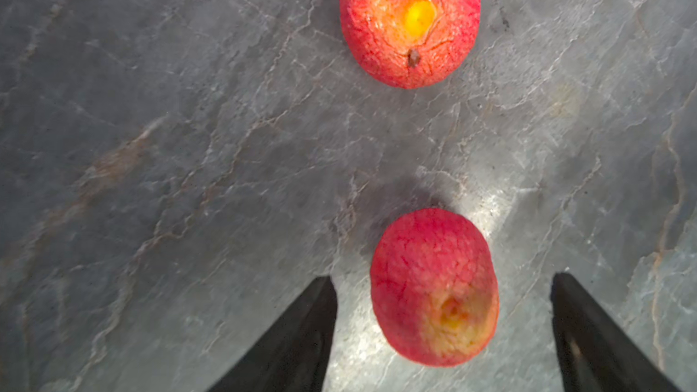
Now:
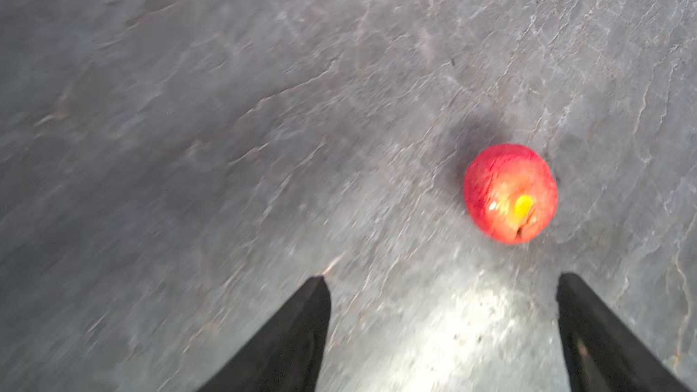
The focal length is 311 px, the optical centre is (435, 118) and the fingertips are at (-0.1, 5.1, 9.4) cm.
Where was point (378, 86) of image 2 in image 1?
out of view
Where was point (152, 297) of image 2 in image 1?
out of view
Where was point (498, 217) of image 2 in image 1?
[375, 29]
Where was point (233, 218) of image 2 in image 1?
out of view
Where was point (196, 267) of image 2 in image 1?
out of view
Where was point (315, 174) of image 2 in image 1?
out of view
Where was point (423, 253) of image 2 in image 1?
[298, 117]
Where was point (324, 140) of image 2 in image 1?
out of view
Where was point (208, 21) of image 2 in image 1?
out of view
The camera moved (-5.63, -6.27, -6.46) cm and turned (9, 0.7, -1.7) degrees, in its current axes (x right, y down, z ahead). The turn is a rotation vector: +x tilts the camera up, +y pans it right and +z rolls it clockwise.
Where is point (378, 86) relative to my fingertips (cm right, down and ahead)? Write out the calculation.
Same point in image 1: out of view, so can't triangulate
Depth by eye ≈ 21.2 cm
Right of the camera ≈ -3.8 cm
Down from the camera ≈ -2.0 cm
From the fingertips = (right, down, depth) - fingertips = (-3.8, -2.0, 21.2) - (-0.1, 5.1, 9.4) = (-3.7, -7.1, 11.8) cm
Would the fingertips close on that exact spot? no
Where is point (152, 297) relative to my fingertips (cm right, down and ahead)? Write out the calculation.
Same point in image 1: out of view, so can't triangulate
Depth by eye ≈ 16.5 cm
Right of the camera ≈ -15.1 cm
Down from the camera ≈ 8.9 cm
From the fingertips = (right, down, depth) - fingertips = (-15.1, 8.9, 16.5) - (-0.1, 5.1, 9.4) = (-15.0, 3.8, 7.1) cm
Would the fingertips close on that exact spot? no
